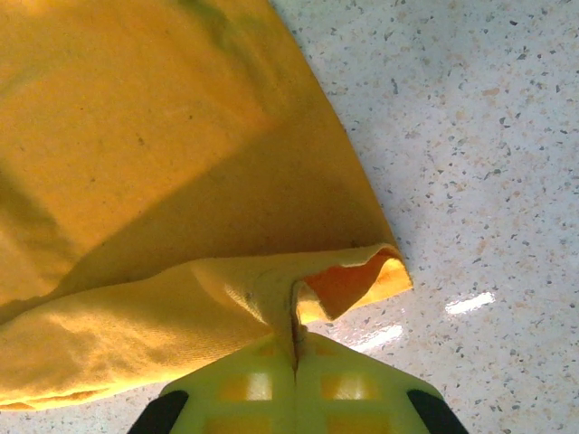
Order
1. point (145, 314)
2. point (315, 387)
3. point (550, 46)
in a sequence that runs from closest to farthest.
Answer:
point (315, 387) → point (550, 46) → point (145, 314)

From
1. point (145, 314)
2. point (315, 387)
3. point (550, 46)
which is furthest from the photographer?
point (145, 314)

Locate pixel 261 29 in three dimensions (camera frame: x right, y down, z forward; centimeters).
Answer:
(-1.5, -9.7, 17.8)

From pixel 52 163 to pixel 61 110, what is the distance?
0.106ft

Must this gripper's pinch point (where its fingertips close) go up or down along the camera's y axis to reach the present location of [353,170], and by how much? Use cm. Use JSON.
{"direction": "up", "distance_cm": 6.1}

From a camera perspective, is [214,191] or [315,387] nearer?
[315,387]

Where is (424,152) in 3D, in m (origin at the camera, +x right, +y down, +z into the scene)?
(0.067, -0.034, 0.178)

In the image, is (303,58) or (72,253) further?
(72,253)

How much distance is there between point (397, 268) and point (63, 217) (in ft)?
0.665

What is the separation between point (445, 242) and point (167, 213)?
15.6 cm

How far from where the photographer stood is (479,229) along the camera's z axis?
18.1cm

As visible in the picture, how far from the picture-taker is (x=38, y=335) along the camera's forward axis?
0.228 metres

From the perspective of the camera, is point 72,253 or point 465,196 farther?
point 72,253

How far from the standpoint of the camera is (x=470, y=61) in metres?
0.167

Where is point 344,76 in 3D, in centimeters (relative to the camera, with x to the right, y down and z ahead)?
(2.7, -7.2, 17.7)

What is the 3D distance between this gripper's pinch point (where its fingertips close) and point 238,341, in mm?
116

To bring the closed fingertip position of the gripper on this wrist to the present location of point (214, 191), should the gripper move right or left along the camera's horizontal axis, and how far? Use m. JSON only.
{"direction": "left", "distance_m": 0.045}

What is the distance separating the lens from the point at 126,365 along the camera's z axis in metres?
0.220

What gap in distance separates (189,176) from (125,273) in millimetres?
77

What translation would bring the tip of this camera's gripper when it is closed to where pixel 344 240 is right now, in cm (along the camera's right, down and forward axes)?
(2.8, -2.4, 10.0)

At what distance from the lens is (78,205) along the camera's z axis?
217 millimetres

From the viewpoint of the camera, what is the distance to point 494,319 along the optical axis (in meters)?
0.188

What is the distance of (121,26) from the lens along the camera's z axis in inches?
7.42

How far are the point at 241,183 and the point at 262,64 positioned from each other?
6.3 cm

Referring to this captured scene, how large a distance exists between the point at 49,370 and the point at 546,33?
337mm

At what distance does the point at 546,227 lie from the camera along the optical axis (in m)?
0.176

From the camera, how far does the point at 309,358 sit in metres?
0.076
